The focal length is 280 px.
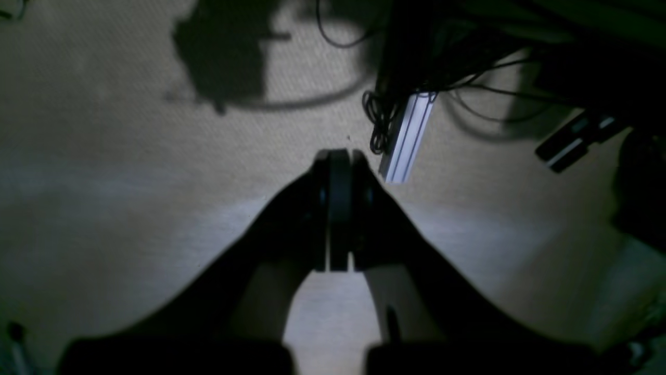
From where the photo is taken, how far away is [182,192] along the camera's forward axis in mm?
331

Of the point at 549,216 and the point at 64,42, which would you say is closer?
the point at 64,42

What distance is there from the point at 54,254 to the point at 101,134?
213mm

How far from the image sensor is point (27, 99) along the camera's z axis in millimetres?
264

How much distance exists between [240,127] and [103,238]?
9.65 inches

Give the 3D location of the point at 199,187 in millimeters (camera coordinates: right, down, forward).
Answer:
(-162, -4, 329)

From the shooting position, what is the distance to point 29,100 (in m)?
0.264

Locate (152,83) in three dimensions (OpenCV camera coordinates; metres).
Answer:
(-0.176, -0.101, 0.265)

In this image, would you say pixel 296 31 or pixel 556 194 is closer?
pixel 296 31

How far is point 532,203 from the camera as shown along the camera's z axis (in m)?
0.389

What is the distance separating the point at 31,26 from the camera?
23.3 cm

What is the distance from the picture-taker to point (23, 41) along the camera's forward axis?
9.39 inches

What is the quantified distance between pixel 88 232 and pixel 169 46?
0.265 meters

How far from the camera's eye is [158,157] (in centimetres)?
30.5

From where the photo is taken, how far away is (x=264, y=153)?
1.027ft

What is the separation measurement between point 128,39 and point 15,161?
0.646 ft

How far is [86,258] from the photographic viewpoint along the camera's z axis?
14.77 inches

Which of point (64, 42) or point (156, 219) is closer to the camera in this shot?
point (64, 42)

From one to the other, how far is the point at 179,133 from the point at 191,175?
0.050 meters

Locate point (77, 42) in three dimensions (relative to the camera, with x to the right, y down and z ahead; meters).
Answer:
(-0.228, -0.129, 0.242)

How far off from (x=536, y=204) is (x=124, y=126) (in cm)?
51.0
